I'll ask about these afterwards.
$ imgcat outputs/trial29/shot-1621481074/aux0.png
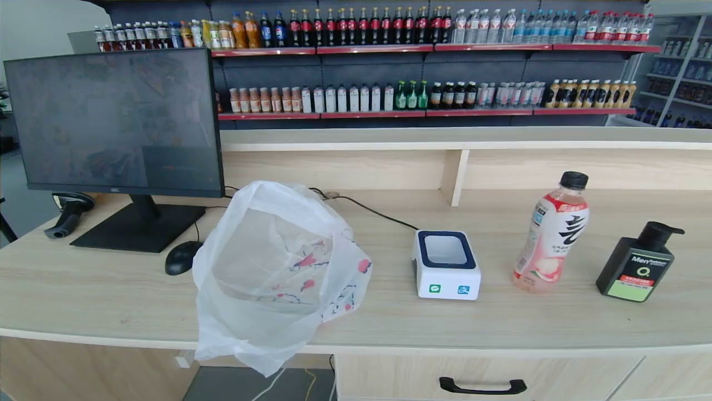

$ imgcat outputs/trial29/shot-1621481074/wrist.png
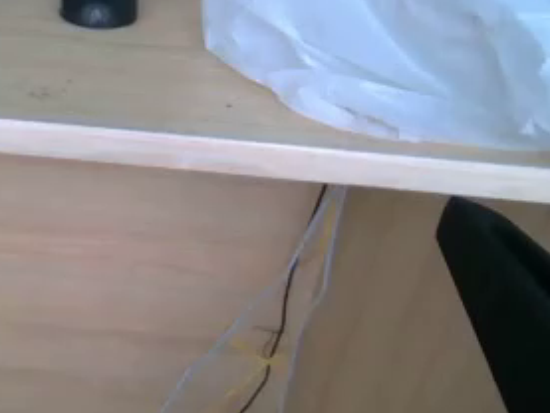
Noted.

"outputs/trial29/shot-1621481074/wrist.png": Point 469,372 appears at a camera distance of 0.55 metres.
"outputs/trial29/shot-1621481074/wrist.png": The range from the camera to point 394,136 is 0.33 metres.
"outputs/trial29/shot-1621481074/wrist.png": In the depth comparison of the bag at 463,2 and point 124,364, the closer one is the bag at 463,2.
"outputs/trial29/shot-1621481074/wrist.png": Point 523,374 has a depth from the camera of 0.11 metres.
